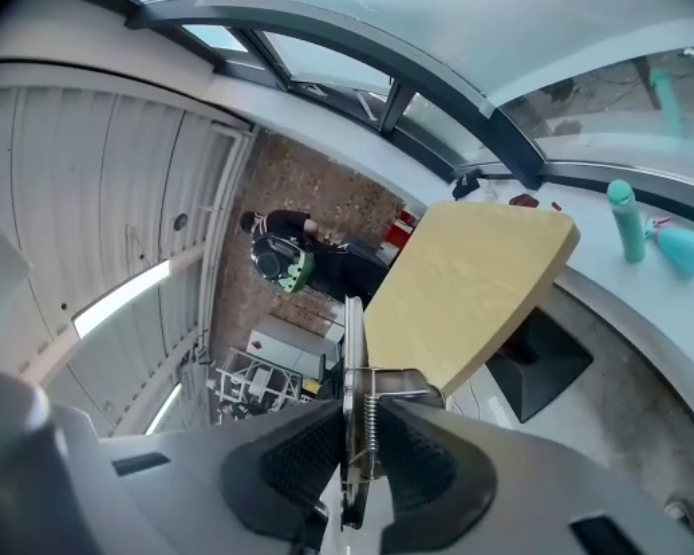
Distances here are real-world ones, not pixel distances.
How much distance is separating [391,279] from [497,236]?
0.504 m

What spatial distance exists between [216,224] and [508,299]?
3239 millimetres

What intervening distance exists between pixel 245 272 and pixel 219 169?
165.8cm

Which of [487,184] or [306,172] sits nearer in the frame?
[487,184]

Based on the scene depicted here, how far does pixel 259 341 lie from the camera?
3119 millimetres

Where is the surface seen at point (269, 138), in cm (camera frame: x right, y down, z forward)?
(-107.3, -192.5, 249.5)

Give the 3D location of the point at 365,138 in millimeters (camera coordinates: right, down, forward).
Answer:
(128, -1110, 1474)

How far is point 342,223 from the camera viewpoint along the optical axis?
9.548ft

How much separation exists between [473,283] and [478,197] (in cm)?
102.6

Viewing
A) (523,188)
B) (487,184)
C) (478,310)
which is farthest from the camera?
(487,184)

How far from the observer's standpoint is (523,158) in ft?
2.001

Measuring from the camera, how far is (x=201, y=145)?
199.6cm

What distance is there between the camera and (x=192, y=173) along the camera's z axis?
2113 mm

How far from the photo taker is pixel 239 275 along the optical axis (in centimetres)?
331.6

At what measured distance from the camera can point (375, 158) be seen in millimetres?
1533

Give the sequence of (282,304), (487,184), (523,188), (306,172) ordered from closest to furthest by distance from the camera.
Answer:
(523,188) < (487,184) < (306,172) < (282,304)

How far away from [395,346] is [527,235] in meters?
0.419

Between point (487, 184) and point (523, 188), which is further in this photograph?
point (487, 184)

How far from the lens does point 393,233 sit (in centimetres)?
209.5

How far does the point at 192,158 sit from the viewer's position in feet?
6.484

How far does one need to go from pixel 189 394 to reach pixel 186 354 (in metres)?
1.265

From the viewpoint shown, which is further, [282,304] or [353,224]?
[282,304]

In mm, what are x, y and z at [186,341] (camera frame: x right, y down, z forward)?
(-3319, 1220, 3485)
